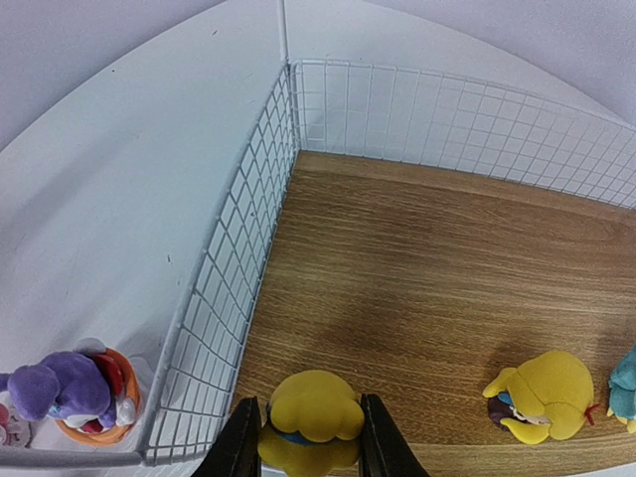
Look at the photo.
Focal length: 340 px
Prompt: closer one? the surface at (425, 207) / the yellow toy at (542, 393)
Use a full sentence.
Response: From the camera's viewpoint, the closer of the surface at (425, 207) and the yellow toy at (542, 393) is the yellow toy at (542, 393).

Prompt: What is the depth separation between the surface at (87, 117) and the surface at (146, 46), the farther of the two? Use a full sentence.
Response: From the viewpoint, the surface at (146, 46) is farther than the surface at (87, 117) by approximately 7.9 centimeters.

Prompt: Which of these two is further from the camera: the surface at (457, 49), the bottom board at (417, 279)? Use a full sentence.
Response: Out of the surface at (457, 49) and the bottom board at (417, 279), the one further from the camera is the surface at (457, 49).

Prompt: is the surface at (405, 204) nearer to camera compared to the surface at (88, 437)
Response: no

